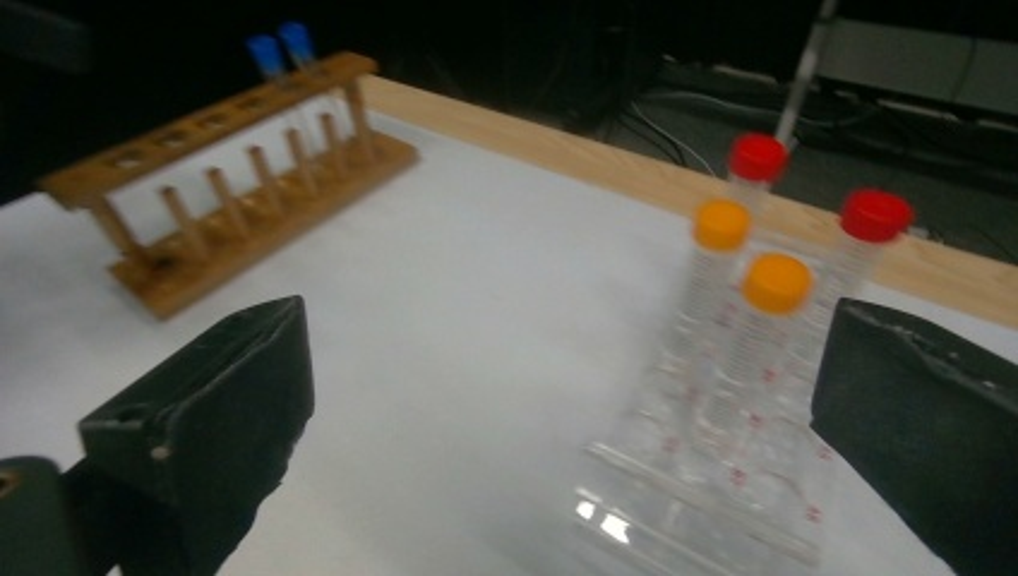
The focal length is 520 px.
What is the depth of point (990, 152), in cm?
154.3
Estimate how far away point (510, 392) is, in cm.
29.0
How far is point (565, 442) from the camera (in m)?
0.267
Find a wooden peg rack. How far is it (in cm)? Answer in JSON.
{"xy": [171, 270], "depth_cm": 35.3}
